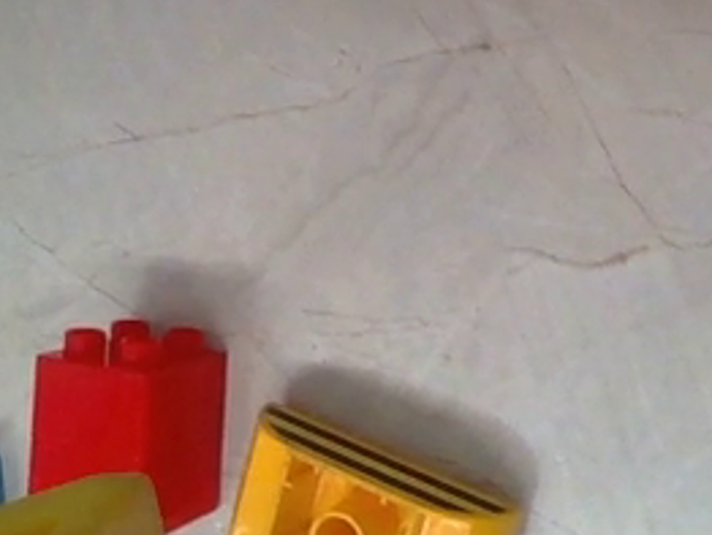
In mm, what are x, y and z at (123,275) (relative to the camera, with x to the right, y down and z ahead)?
(-58, 1, 278)

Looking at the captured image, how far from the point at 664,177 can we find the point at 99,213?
145 millimetres

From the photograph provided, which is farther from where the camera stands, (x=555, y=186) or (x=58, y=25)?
(x=58, y=25)

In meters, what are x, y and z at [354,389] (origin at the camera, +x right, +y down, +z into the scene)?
(0.000, 0.027, 0.251)

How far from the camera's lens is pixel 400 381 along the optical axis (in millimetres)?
246

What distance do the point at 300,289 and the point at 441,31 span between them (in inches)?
2.72

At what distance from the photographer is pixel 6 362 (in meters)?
0.30

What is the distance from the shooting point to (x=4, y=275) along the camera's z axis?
296mm

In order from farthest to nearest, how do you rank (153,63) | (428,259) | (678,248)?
1. (153,63)
2. (428,259)
3. (678,248)

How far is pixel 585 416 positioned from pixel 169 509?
0.315ft

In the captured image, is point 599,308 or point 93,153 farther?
point 93,153

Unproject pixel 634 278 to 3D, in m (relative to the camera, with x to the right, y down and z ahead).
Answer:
(0.058, 0.002, 0.220)

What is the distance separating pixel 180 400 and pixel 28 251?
0.07m

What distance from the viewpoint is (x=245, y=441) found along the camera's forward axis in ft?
0.87

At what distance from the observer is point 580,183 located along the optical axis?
22.3 cm

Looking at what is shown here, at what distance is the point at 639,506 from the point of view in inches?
8.80

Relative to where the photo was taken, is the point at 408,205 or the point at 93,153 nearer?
the point at 408,205

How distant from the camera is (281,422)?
0.24m

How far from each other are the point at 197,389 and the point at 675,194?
4.64 inches

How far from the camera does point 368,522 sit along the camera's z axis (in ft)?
0.75

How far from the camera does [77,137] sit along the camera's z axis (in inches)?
11.11

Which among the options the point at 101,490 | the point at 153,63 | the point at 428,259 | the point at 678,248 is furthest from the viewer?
the point at 153,63

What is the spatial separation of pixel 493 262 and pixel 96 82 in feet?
0.38
